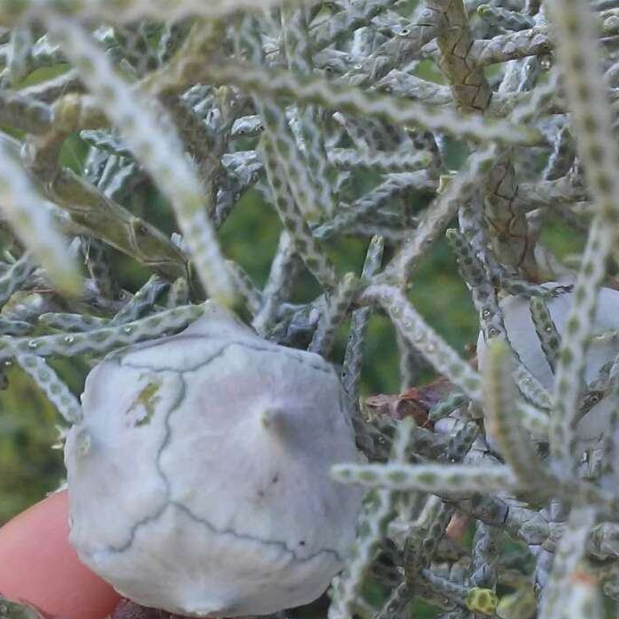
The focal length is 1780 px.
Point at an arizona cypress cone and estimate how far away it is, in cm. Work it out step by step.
Location: (212, 472)
Opposite edges: (139, 348), (289, 604)
Size in pixels = √((289 - 139)² + (604 - 348)²) = 297 px
Actual size ≈ 2.4 cm
Depth = focal length · actual size / size in pixels = 1780 · 2.4 / 297 = 14.4 cm
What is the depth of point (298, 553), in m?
0.14
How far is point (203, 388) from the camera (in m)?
0.14
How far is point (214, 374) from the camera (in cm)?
14.4
